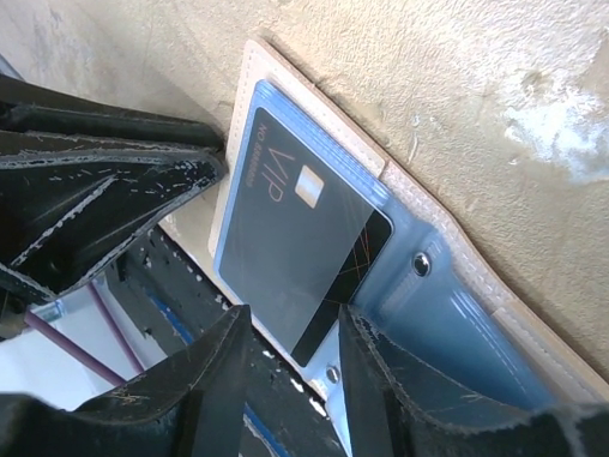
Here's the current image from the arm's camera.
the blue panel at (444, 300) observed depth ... 0.115 m
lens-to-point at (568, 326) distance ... 0.099 m
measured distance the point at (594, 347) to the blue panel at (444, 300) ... 0.033 m
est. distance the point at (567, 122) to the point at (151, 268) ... 0.255 m
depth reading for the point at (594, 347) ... 0.096 m
